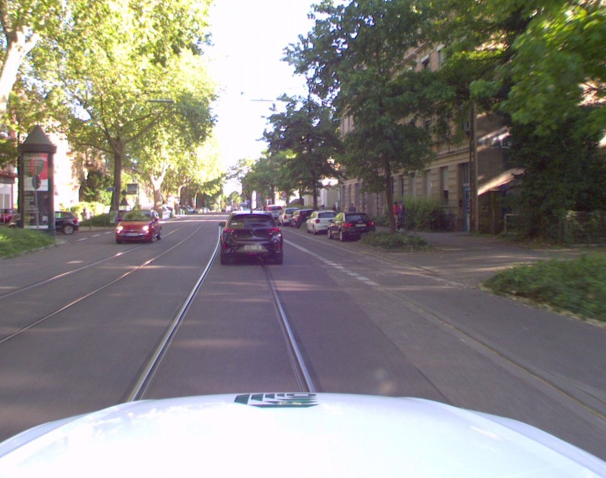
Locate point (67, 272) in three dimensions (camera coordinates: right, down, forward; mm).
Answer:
(-5673, 794, 11753)

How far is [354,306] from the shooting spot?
7.79m

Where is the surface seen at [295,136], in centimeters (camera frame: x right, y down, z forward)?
(-49, -659, 3194)

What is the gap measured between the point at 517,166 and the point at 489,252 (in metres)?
5.31

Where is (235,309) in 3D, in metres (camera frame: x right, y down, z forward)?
(-1.00, 1.02, 7.42)

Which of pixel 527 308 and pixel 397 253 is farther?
pixel 397 253

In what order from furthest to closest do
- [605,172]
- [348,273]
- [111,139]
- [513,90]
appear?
[111,139]
[605,172]
[348,273]
[513,90]

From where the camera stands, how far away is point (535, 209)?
19701mm

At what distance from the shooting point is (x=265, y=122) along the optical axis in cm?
3301

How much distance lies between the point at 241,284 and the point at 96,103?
34397 mm

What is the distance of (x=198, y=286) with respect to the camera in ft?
32.1

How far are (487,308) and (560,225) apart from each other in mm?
13044

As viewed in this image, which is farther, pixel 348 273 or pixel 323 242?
pixel 323 242

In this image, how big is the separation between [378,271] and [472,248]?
22.8 ft

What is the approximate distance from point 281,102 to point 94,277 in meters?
24.9

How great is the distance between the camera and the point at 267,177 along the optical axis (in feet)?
210

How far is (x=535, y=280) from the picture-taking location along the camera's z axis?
8.97 meters

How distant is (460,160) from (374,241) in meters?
8.74

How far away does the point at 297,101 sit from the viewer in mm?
32405

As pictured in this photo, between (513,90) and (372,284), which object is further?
(372,284)

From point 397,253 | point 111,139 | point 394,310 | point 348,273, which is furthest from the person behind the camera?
point 111,139

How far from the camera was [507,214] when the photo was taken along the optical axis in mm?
22739

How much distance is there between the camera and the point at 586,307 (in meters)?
7.44
